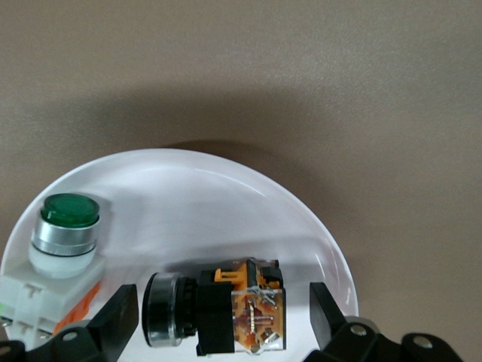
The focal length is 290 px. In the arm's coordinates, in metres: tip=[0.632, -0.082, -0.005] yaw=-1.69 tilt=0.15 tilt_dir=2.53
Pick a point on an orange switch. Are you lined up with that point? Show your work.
Orange switch: pixel (219, 312)
Going straight down, the gripper lands at: (223, 288)
Offset right in the image ≈ 0.002 m
Offset up in the image ≈ 0.007 m (as if seen from straight overhead; perspective puts the point's pixel below the landing spot)
Image right, in the arm's axes = (cos(yaw), sin(yaw)) = (cos(-1.69), sin(-1.69)) = (-0.119, -0.993)
Image up, in the arm's axes = (-sin(yaw), cos(yaw)) = (0.993, -0.119)
Move = offset right × image right + offset up × image up = 0.002 × (-0.119, -0.993) + 0.007 × (0.993, -0.119) = (0.007, -0.003) m
New position = tip + move = (0.632, -0.082) + (0.007, -0.003) = (0.639, -0.085) m
Distance to move = √(0.007² + (-0.003)²) = 0.008 m
Lined up (within 0.02 m)? 0.008 < 0.02, so yes
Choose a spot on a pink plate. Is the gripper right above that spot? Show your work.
Pink plate: pixel (196, 204)
Going straight down, the gripper lands at: (223, 288)
Offset right in the image ≈ -0.011 m
Offset up in the image ≈ 0.051 m
Image right, in the arm's axes = (cos(yaw), sin(yaw)) = (cos(-1.69), sin(-1.69)) = (-0.119, -0.993)
Image up, in the arm's axes = (-sin(yaw), cos(yaw)) = (0.993, -0.119)
Move = offset right × image right + offset up × image up = -0.011 × (-0.119, -0.993) + 0.051 × (0.993, -0.119) = (0.052, 0.005) m
New position = tip + move = (0.632, -0.082) + (0.052, 0.005) = (0.684, -0.077) m
Distance to move = √(0.052² + 0.005²) = 0.052 m
Lined up (within 0.02 m)? 0.052 ≥ 0.02, so no
